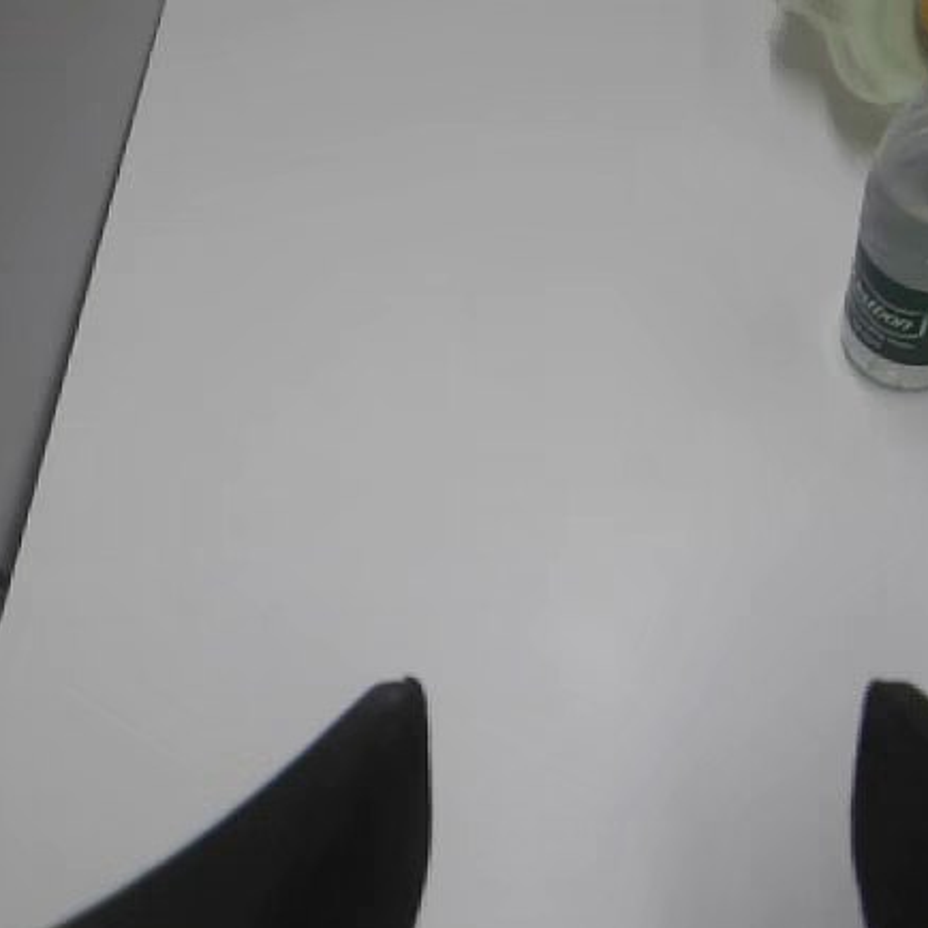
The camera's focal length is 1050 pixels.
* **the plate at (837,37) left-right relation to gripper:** right
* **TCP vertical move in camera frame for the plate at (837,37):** up
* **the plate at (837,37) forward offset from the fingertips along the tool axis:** 428 millimetres
